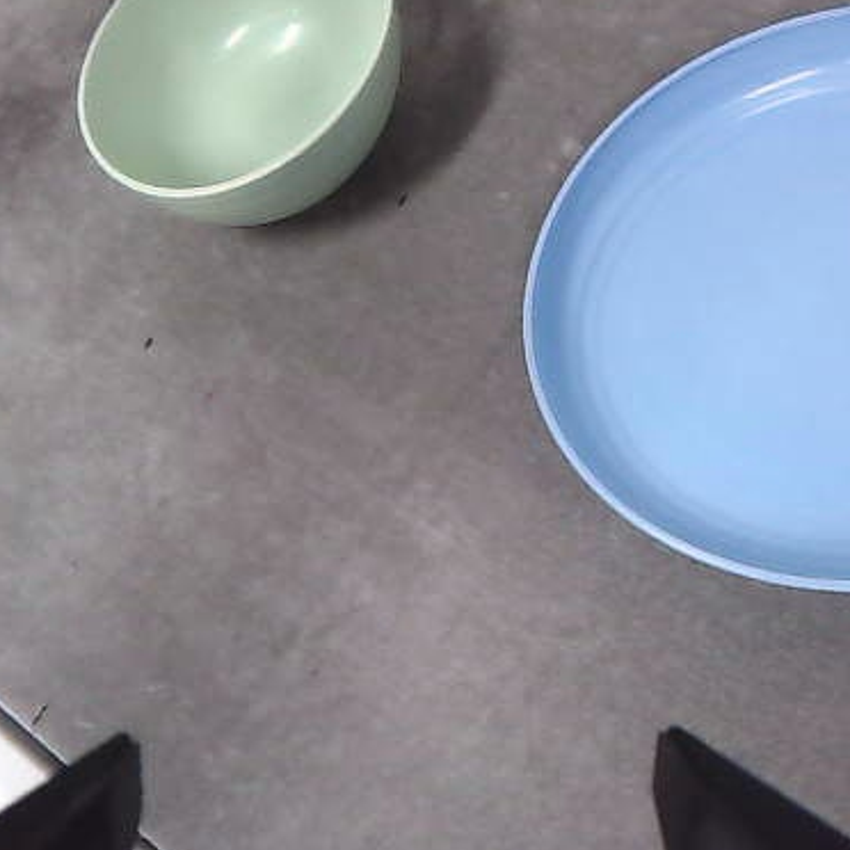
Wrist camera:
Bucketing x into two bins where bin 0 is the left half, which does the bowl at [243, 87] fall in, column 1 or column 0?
column 0
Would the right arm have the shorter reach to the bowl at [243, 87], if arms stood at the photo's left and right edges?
no
